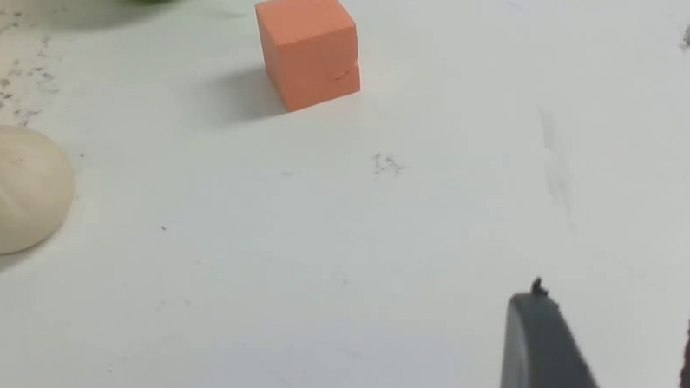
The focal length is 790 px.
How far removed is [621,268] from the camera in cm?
27.3

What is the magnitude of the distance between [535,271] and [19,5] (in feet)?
1.018

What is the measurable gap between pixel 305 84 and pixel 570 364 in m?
0.255

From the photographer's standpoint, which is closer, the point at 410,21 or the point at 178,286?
the point at 178,286

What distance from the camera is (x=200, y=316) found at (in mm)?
270

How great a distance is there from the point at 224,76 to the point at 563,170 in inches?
6.19

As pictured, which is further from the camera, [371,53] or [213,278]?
[371,53]

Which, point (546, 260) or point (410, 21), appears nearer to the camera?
point (546, 260)

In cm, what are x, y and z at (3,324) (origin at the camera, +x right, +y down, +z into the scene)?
(-11.9, 4.6, 27.4)

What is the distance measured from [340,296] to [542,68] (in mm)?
149

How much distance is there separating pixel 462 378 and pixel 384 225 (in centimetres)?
6.8

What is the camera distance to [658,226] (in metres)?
0.285

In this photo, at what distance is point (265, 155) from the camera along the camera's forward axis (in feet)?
1.060

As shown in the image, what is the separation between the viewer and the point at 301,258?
0.934ft

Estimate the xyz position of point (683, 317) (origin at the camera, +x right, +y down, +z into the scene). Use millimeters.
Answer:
(107, 39, 257)

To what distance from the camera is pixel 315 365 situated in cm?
25.4

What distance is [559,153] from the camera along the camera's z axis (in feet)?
1.026

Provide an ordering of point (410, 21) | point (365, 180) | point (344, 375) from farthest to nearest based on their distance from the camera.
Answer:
point (410, 21)
point (365, 180)
point (344, 375)

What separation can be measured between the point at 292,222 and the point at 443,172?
6.3cm

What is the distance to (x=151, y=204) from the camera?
1.011 feet

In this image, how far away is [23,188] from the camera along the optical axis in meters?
0.277

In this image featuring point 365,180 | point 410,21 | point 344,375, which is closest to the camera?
point 344,375

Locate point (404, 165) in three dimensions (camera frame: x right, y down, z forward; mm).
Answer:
(23, -11, 314)
